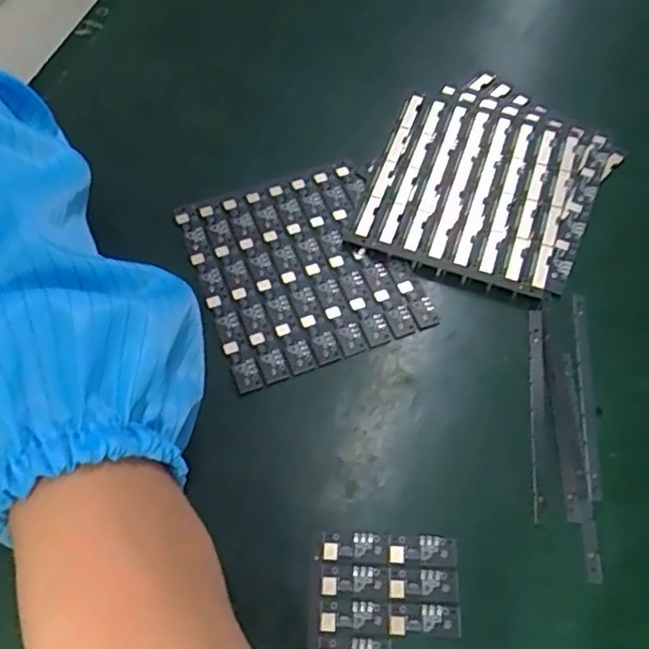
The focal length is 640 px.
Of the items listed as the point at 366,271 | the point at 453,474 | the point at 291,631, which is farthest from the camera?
the point at 366,271

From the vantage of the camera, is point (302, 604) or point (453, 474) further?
point (453, 474)

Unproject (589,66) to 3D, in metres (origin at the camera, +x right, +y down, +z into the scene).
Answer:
(0.185, -0.180, 0.445)

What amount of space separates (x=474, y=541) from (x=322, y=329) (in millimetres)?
109

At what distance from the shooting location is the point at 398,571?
0.787 ft

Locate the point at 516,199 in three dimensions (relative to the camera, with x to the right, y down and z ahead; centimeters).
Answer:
(9.5, -6.2, 31.6)

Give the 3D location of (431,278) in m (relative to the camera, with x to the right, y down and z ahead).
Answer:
(0.051, -0.022, 0.303)

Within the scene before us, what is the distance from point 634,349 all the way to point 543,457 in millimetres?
70

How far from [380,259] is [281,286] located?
4.9 centimetres

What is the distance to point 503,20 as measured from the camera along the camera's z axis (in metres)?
0.418

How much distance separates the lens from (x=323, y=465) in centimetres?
26.0

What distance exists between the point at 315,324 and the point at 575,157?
16.5 cm

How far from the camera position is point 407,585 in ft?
0.780

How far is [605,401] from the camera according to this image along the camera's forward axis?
0.903 ft

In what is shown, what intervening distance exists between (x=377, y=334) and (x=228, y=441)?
0.265ft

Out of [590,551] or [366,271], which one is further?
[366,271]

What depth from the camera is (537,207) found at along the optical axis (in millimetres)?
314

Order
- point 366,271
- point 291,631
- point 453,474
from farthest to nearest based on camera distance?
1. point 366,271
2. point 453,474
3. point 291,631

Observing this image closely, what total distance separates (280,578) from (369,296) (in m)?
0.128

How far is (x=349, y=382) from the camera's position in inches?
10.91

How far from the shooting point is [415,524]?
0.813 ft

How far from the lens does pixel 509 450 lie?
26.4cm

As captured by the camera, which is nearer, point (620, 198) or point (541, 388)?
point (541, 388)
